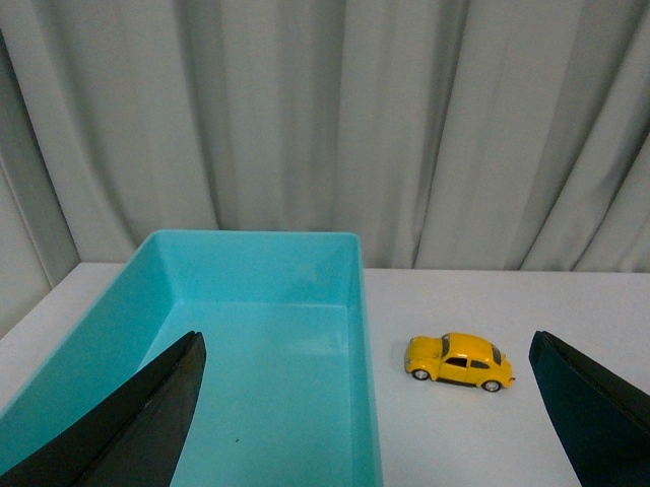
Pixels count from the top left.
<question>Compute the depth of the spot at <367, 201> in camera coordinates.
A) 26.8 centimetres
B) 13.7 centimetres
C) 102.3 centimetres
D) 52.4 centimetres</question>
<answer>D)</answer>
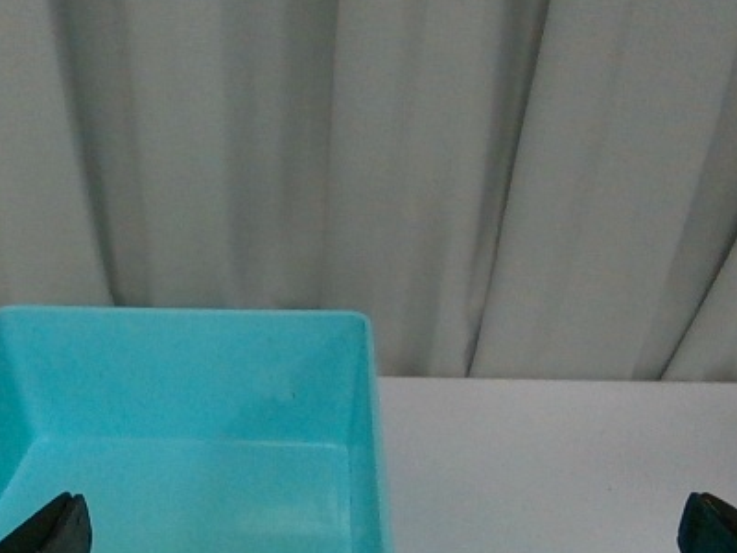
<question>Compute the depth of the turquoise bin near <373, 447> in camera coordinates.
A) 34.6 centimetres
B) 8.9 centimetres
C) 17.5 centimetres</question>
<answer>A)</answer>
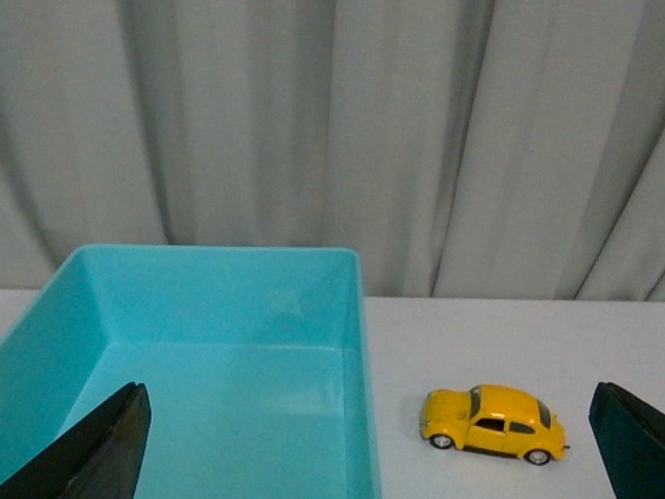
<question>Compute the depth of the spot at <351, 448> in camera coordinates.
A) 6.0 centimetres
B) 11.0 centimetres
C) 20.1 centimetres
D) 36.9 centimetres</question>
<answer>D)</answer>
